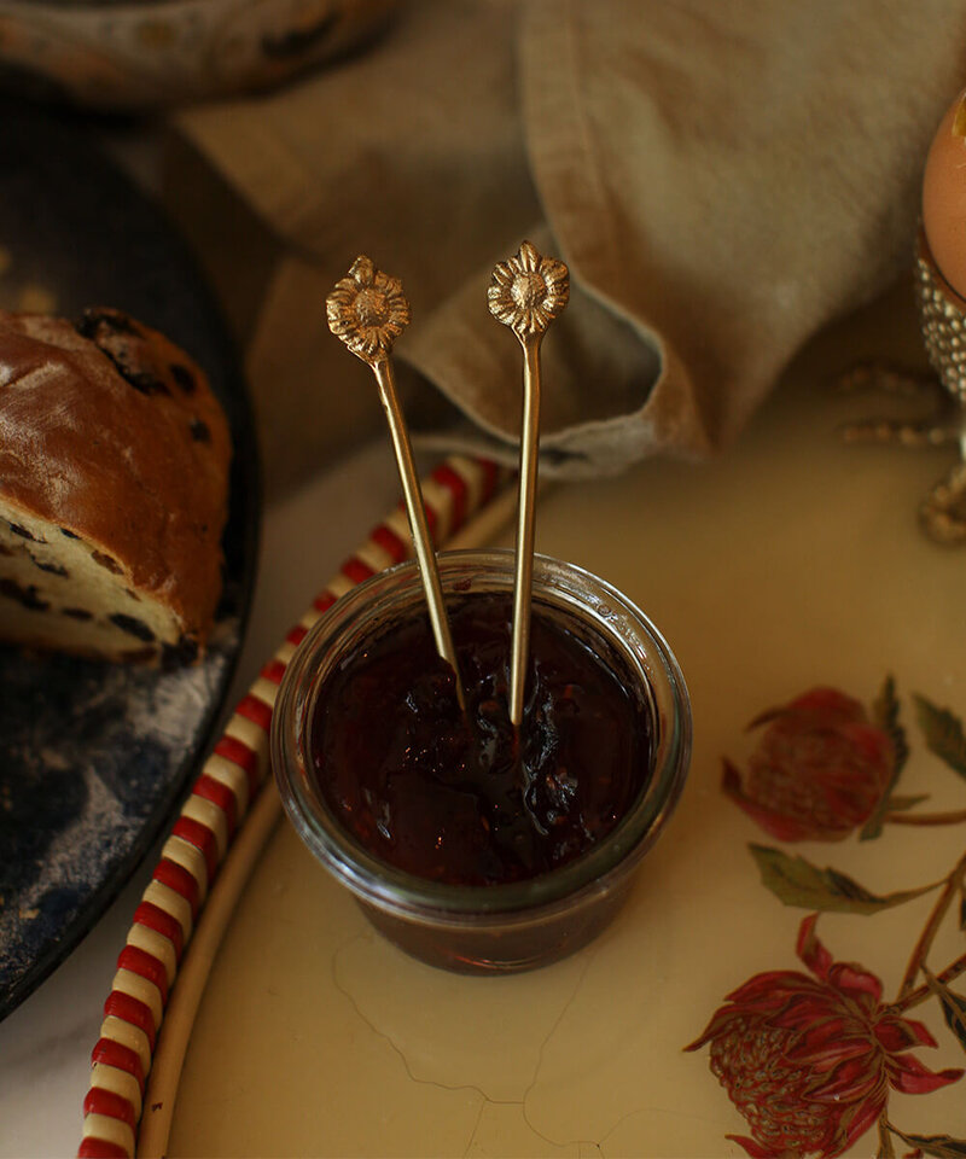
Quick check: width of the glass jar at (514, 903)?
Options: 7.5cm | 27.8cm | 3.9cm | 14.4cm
7.5cm

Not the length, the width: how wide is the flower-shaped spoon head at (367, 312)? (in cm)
1.4cm.

